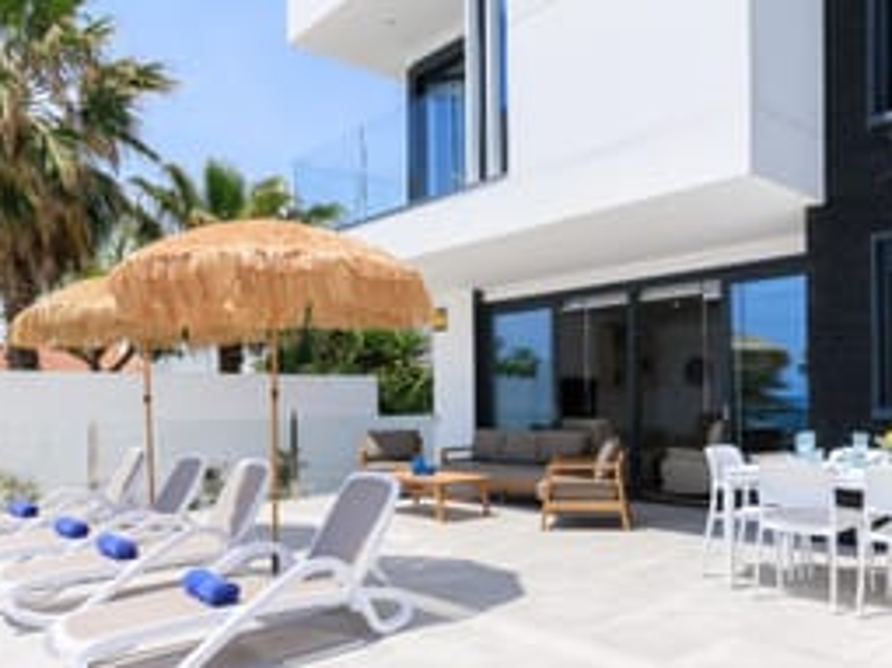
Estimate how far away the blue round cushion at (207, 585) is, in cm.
428.9
